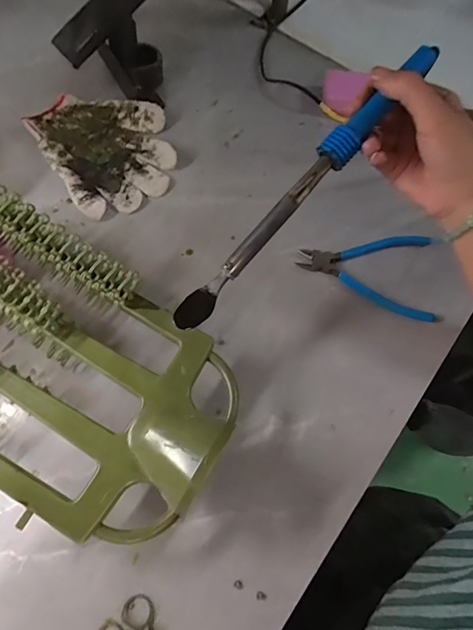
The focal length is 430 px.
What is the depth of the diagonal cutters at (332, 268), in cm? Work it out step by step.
Edge pixels: (299, 249), (429, 245)
Physical span across the view ≈ 14.0 cm
Span in pixels = sqrt((429 - 299)^2 + (249 - 245)^2) = 130 px
Depth = focal length * physical span / span in pixels = 430 * 14.0 / 130 = 46.3 cm
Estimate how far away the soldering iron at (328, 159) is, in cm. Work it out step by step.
Edge pixels: (432, 45), (178, 326)
Physical span across the view ≈ 29.8 cm
Span in pixels = sqrt((432 - 178)^2 + (326 - 45)^2) = 379 px
Depth = focal length * physical span / span in pixels = 430 * 29.8 / 379 = 33.8 cm
